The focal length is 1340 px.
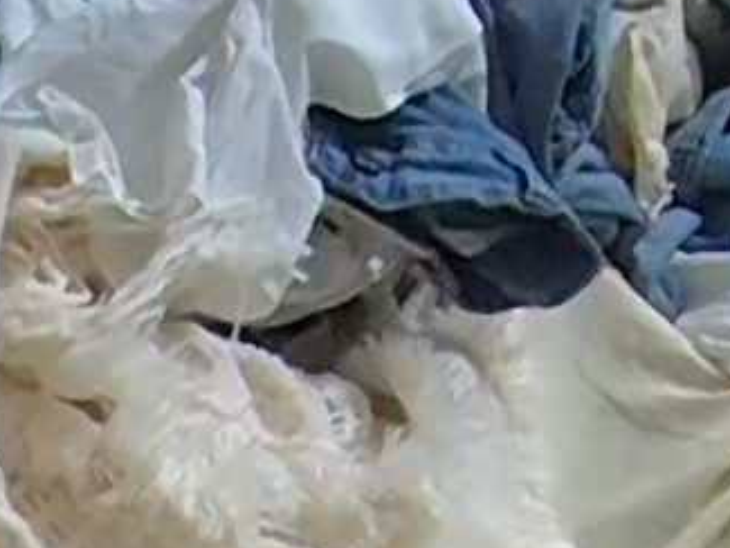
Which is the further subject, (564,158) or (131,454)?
(564,158)

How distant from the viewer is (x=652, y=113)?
786mm

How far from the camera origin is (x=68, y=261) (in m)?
0.49

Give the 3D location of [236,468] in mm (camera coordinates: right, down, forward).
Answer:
(-45, 68, 480)

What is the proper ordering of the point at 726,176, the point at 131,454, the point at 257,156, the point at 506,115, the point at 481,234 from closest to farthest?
the point at 131,454 → the point at 257,156 → the point at 481,234 → the point at 506,115 → the point at 726,176

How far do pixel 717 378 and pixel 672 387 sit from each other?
0.080ft

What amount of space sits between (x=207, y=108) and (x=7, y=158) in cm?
9.0

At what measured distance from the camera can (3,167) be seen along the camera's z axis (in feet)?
1.54

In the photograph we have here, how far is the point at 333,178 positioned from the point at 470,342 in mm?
136

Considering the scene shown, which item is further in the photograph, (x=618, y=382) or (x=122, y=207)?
(x=618, y=382)

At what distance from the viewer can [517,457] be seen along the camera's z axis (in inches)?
25.60

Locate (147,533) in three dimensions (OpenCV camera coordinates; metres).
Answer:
(-0.072, 0.086, 0.456)

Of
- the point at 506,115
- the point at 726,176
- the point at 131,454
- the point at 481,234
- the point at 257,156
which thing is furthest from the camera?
the point at 726,176

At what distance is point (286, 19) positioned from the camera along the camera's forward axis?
56.3 cm

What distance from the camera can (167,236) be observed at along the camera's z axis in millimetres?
497

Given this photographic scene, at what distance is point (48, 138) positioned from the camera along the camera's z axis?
494 mm

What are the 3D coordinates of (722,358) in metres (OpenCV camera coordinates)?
(0.187, 0.044, 0.694)

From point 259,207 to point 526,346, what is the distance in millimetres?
205

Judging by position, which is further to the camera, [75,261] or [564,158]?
[564,158]

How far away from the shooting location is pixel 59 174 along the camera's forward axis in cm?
49.5

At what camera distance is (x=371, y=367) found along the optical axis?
599 mm

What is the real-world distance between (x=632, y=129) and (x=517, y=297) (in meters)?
0.19

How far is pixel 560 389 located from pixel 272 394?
200mm
